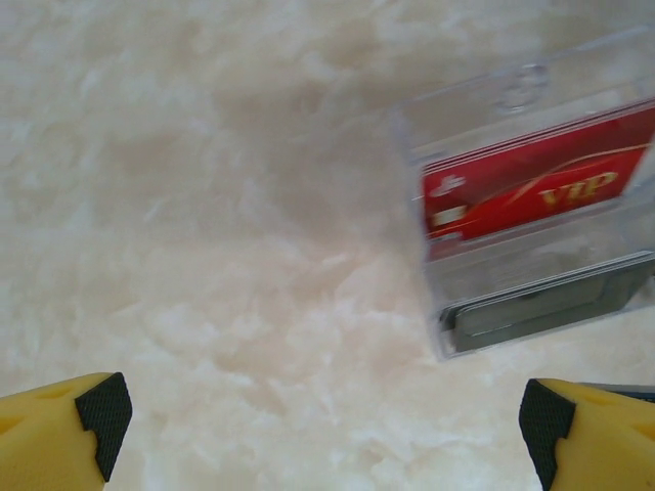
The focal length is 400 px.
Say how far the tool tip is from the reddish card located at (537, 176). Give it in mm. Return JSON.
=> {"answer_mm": 113}
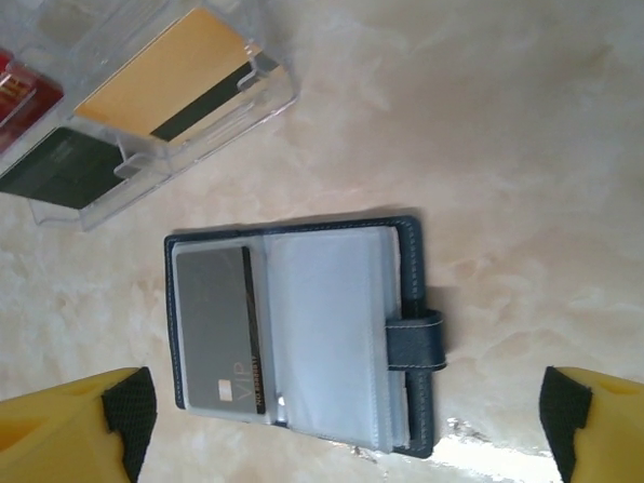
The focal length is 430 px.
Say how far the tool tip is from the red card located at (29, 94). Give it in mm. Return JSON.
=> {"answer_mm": 238}
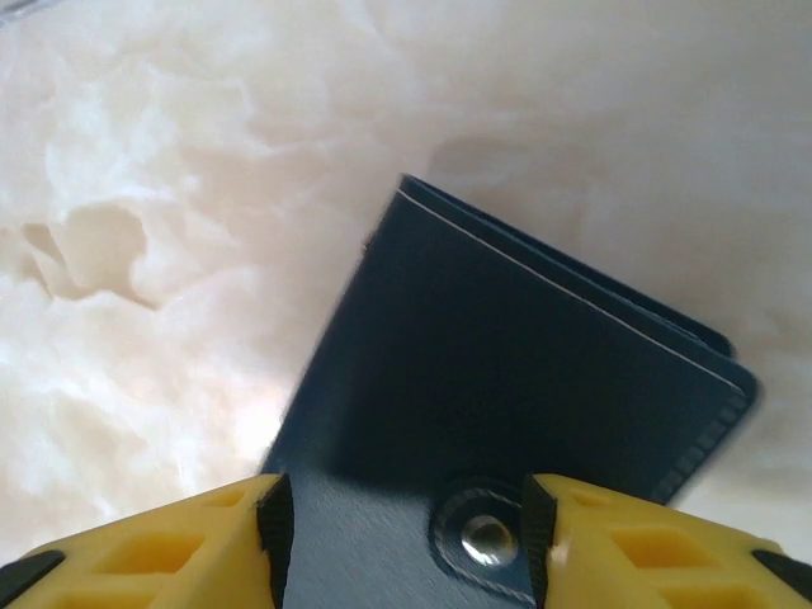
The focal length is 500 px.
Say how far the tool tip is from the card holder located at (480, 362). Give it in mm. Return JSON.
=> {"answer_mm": 29}
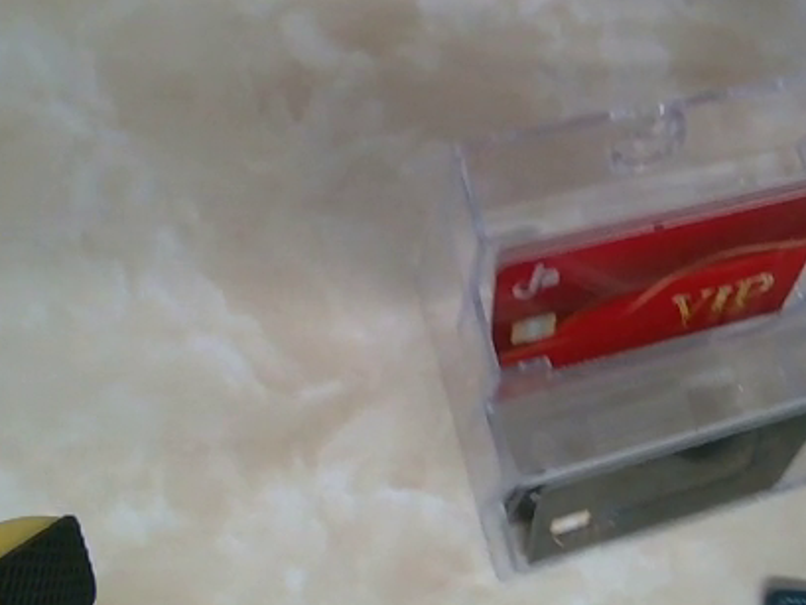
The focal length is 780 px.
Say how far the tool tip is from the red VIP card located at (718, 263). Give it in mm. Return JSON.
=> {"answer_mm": 115}
